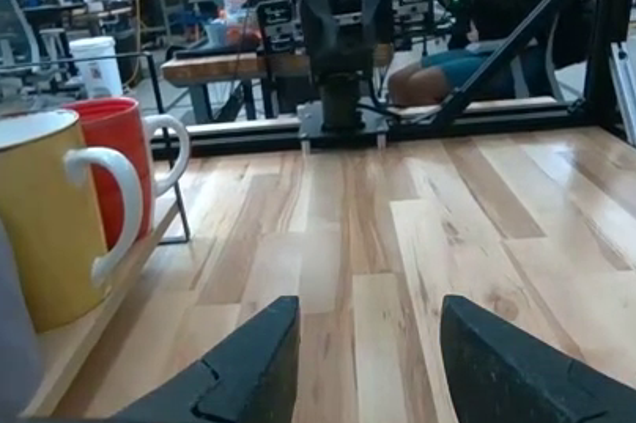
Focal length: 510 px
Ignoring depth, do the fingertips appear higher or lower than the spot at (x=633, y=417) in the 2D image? higher
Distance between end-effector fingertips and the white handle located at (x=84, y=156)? approximately 23.8 centimetres
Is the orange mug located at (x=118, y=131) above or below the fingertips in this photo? above
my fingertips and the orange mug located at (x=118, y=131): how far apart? approximately 32.0 centimetres
